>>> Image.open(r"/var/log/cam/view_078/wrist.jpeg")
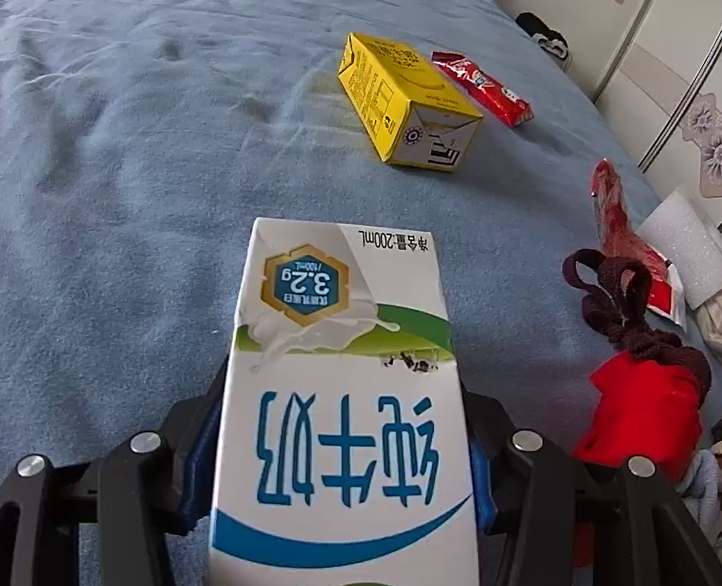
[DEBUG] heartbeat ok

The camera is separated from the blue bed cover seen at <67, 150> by 16 cm.
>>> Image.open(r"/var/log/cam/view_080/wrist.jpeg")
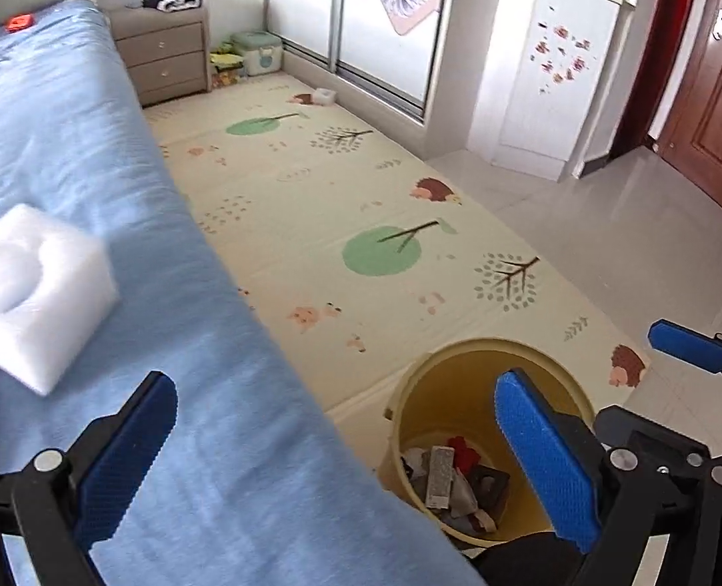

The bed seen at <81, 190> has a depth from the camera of 28 cm.
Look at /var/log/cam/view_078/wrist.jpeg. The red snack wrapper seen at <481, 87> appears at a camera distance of 32 cm.
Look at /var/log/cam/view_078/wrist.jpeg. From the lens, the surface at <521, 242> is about 21 cm away.
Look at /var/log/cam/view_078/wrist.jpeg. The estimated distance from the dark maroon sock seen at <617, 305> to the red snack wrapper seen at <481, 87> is 25 cm.
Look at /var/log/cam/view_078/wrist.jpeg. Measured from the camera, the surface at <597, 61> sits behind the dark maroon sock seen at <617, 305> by 154 cm.
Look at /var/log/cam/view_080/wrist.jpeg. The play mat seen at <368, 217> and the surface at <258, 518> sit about 99 cm from each other.
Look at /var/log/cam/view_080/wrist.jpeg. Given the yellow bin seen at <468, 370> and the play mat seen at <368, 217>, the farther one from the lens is the play mat.
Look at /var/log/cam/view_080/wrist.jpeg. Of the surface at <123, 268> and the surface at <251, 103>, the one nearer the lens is the surface at <123, 268>.
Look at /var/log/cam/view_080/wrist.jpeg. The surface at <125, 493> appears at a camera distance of 7 cm.
